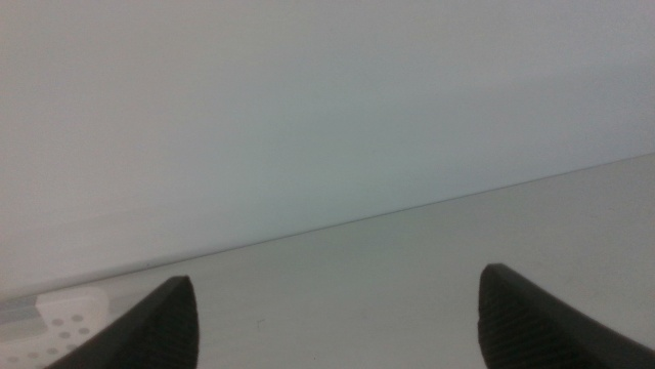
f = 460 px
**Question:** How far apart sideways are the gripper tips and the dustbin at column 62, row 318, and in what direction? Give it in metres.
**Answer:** My estimate is 0.259 metres to the left.

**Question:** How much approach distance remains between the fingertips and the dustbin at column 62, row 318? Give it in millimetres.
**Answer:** About 272 millimetres, forward only.

